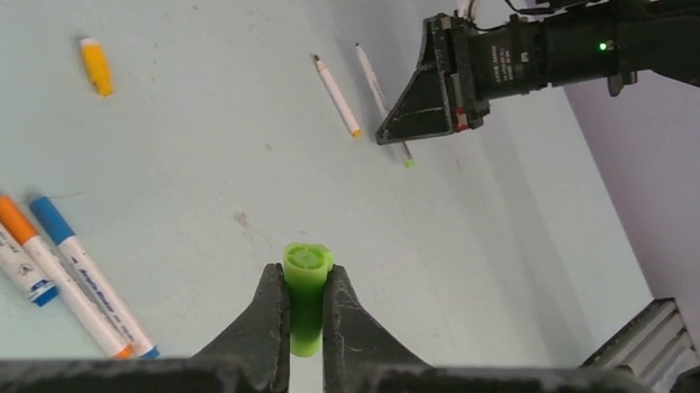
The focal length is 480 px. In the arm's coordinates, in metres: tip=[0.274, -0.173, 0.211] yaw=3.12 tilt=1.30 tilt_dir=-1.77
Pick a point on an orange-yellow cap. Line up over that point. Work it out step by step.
Orange-yellow cap: pixel (10, 216)
Going straight down, the gripper lands at: (149, 339)
Error right in the picture: about -0.088 m
Error up in the picture: about 0.065 m
Picture right, in the arm's axes = (cos(yaw), sin(yaw)) = (cos(3.12), sin(3.12)) = (-1.000, 0.022)
Picture up, in the arm's axes = (-sin(yaw), cos(yaw)) = (-0.022, -1.000)
Move = error right * picture right + error up * picture up = -0.088 * (-1.000, 0.022) + 0.065 * (-0.022, -1.000) = (0.087, -0.067) m
Goal = tip + move = (0.274, -0.173) + (0.087, -0.067) = (0.361, -0.240) m
Distance to move = sqrt(0.087^2 + (-0.067)^2) = 0.110 m
Lined up already (within 0.02 m)? 0.110 >= 0.02, so no
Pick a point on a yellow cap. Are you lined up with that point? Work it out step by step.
Yellow cap: pixel (93, 55)
Going straight down, the gripper lands at: (149, 339)
Error right in the picture: about -0.062 m
Error up in the picture: about 0.189 m
Picture right, in the arm's axes = (cos(yaw), sin(yaw)) = (cos(3.12), sin(3.12)) = (-1.000, 0.022)
Picture up, in the arm's axes = (-sin(yaw), cos(yaw)) = (-0.022, -1.000)
Move = error right * picture right + error up * picture up = -0.062 * (-1.000, 0.022) + 0.189 * (-0.022, -1.000) = (0.058, -0.190) m
Goal = tip + move = (0.274, -0.173) + (0.058, -0.190) = (0.332, -0.363) m
Distance to move = sqrt(0.058^2 + (-0.190)^2) = 0.199 m
Lined up (within 0.02 m)? 0.199 >= 0.02, so no
